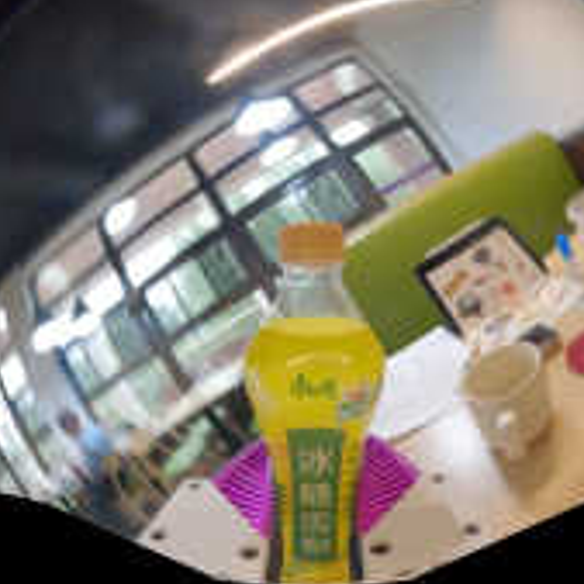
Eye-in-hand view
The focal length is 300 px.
Question: Which is nearer in depth, the tablet-like screen at (x=482, y=278) or the green sofa at (x=499, y=191)?
[A] the green sofa
[B] the tablet-like screen
Answer: B

Question: Which is nearer in depth, the point at (x=264, y=136) or the point at (x=236, y=309)?
[A] the point at (x=264, y=136)
[B] the point at (x=236, y=309)
Answer: A

Question: How far is the point at (x=209, y=354) from where the picture was taken?
[A] 1.87 m
[B] 3.17 m
Answer: B

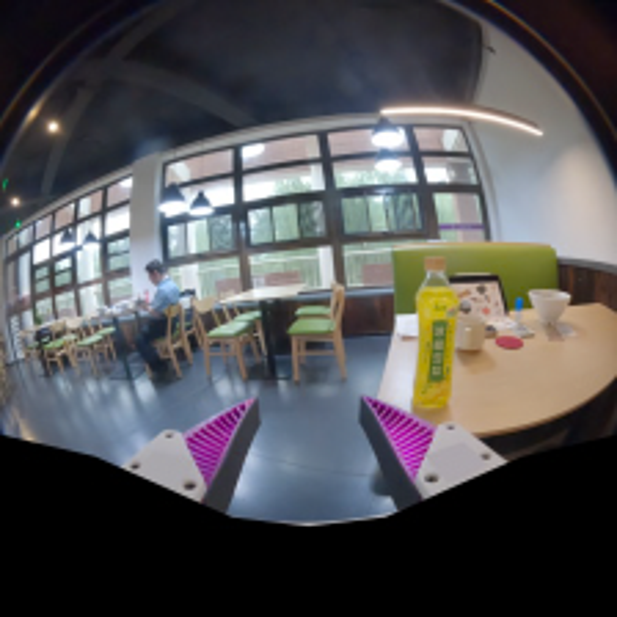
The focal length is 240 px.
Question: Which is nearer in depth, the tall yellow bottle at (x=433, y=342) or the point at (x=469, y=152)?
[A] the point at (x=469, y=152)
[B] the tall yellow bottle at (x=433, y=342)
Answer: B

Question: Which is nearer in depth, the point at (x=461, y=370) or the point at (x=287, y=108)?
[A] the point at (x=287, y=108)
[B] the point at (x=461, y=370)
Answer: B

Question: How far is the point at (x=246, y=351) from where the picture was taken?
[A] 3.05 m
[B] 5.93 m
[C] 11.55 m
[D] 1.56 m
Answer: A

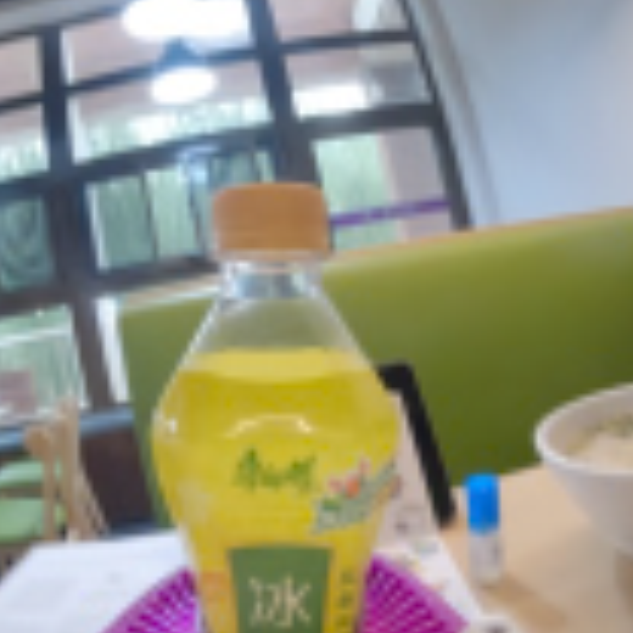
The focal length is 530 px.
Question: Which is nearer in depth, the point at (x=343, y=289) or the point at (x=623, y=100)?
[A] the point at (x=343, y=289)
[B] the point at (x=623, y=100)
Answer: A

Question: Which is nearer in depth, the point at (x=380, y=185) or the point at (x=556, y=252)?
[A] the point at (x=556, y=252)
[B] the point at (x=380, y=185)
Answer: A

Question: How far is the point at (x=556, y=191) from where the picture was taken?
[A] 2.10 m
[B] 4.47 m
Answer: A

